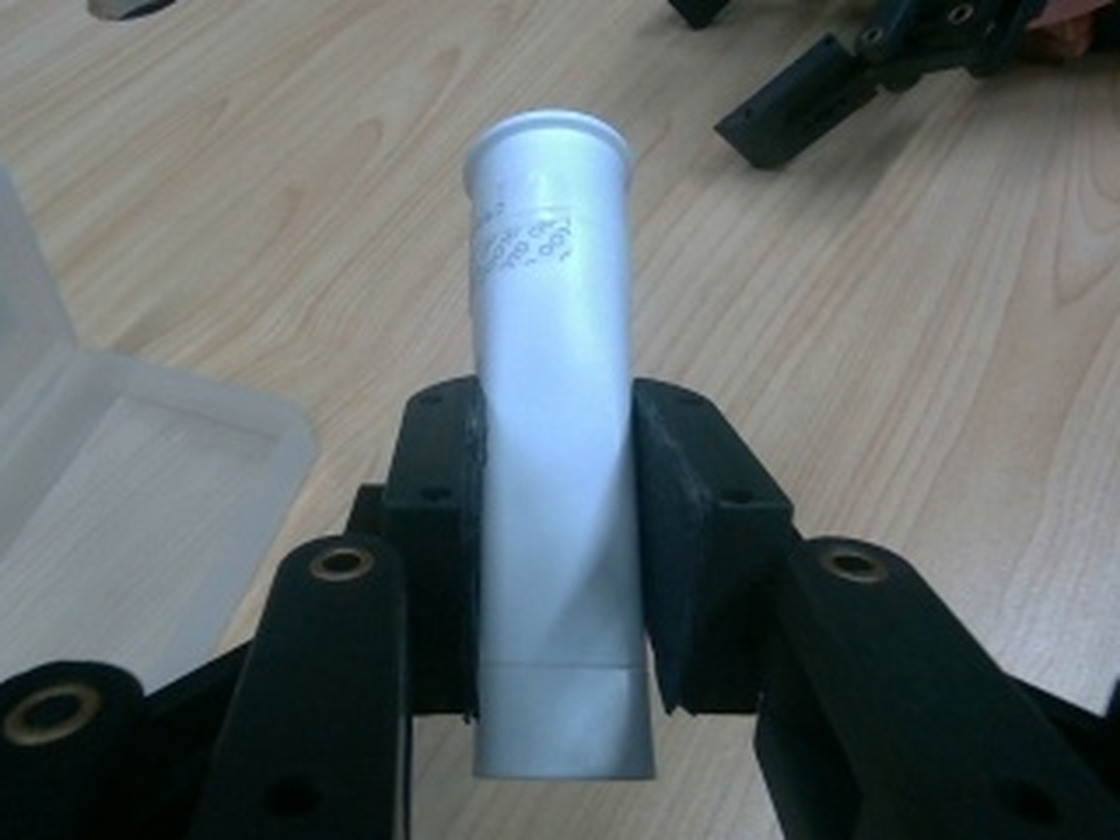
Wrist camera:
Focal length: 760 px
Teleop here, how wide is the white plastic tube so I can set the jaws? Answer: About 1.8 cm.
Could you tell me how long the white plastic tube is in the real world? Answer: Approximately 8.7 cm.
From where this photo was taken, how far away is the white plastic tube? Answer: 8.6 cm from the camera.
